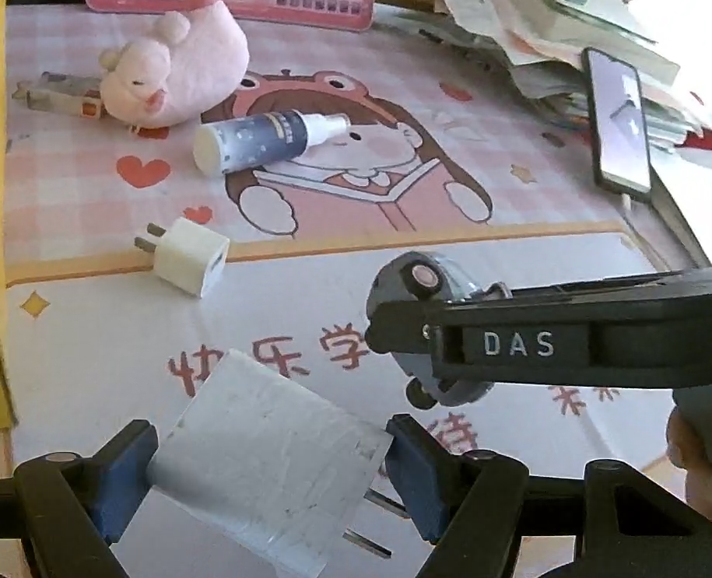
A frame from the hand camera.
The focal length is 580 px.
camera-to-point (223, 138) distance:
13.2 inches
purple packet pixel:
purple packet not found
